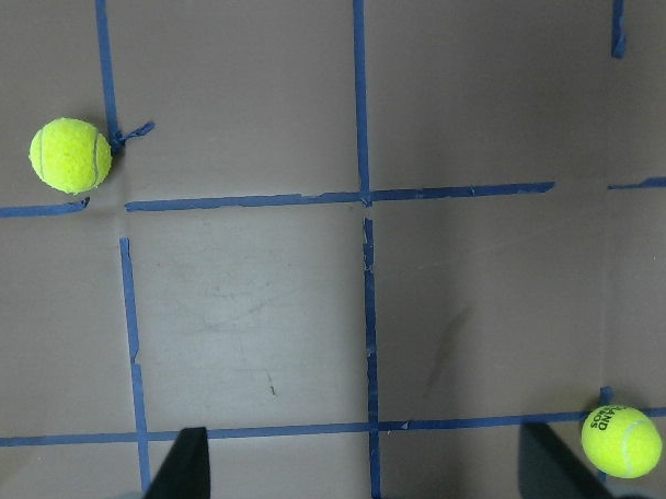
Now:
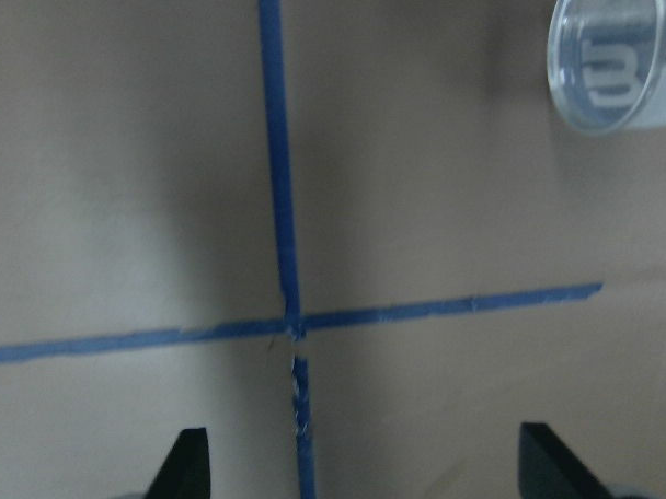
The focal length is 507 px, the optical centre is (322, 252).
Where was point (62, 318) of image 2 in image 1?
[241, 184]
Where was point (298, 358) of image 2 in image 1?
[367, 218]
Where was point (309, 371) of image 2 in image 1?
[373, 228]
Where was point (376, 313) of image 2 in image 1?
[414, 193]
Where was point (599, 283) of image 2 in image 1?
[552, 182]
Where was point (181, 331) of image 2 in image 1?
[302, 195]
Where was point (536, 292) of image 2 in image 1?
[511, 185]
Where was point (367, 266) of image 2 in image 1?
[408, 162]
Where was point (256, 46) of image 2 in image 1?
[353, 41]
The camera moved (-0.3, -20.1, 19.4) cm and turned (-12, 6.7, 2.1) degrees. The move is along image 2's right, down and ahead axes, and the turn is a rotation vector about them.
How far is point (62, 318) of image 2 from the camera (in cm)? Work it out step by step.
In image 1: (241, 184)
Lens distortion: small
Without the rotation = (241, 184) rotated by (12, -6.7, -2.1) degrees = (168, 72)
Shift in y = 72 - 318 = -246 px
Pixels from centre = 72 - 252 = -180 px
Depth = (focal length × move down - pixels from centre × move ahead) / shift = (507 × (-20.1) - (-180) × 19.4) / (-246) = (-10190.7 - (-3492)) / (-246) = -6698.7 / (-246) = 27.2 cm
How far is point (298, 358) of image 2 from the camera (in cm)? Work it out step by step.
In image 1: (367, 218)
Lens distortion: small
Without the rotation = (367, 218) rotated by (12, -6.7, -2.1) degrees = (305, 108)
Shift in y = 108 - 358 = -250 px
Pixels from centre = 108 - 252 = -144 px
Depth = (focal length × move down - pixels from centre × move ahead) / shift = (507 × (-20.1) - (-144) × 19.4) / (-250) = (-10190.7 - (-2793.6)) / (-250) = -7397.1 / (-250) = 29.6 cm
